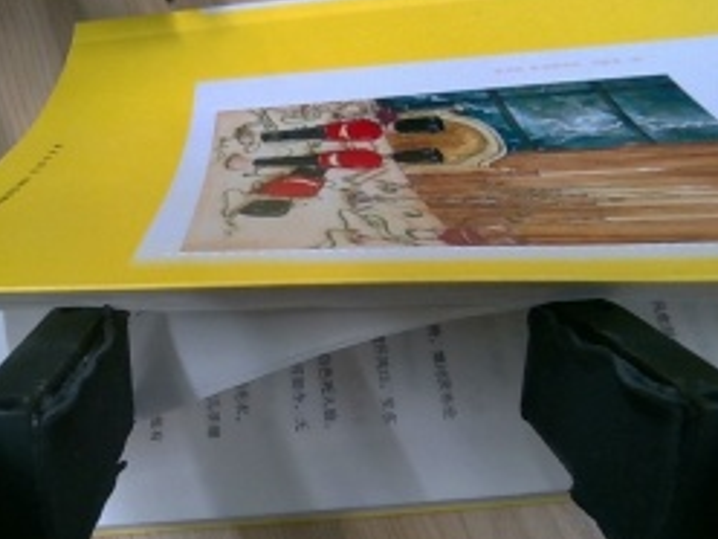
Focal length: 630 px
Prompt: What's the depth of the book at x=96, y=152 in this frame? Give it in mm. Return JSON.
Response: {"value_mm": 131}

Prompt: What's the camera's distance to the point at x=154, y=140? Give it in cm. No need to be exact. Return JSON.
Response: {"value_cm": 14}

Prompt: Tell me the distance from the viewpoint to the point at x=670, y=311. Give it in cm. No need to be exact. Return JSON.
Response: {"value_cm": 16}

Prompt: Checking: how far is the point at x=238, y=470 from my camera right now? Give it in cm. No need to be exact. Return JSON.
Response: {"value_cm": 14}

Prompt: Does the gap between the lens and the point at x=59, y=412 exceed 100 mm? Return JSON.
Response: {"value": false}

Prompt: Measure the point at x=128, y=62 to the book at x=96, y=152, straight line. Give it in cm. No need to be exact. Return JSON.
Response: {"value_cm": 6}

